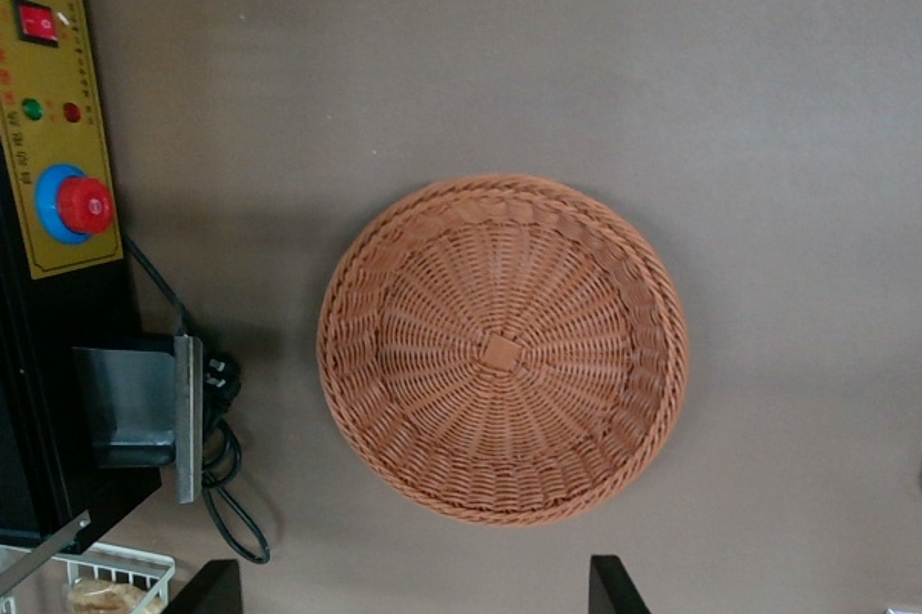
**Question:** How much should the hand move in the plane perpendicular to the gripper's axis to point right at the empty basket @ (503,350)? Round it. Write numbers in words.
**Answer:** Two centimetres to the right / one centimetre up.

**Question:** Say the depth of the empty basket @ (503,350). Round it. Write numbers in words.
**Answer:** Fifty centimetres.

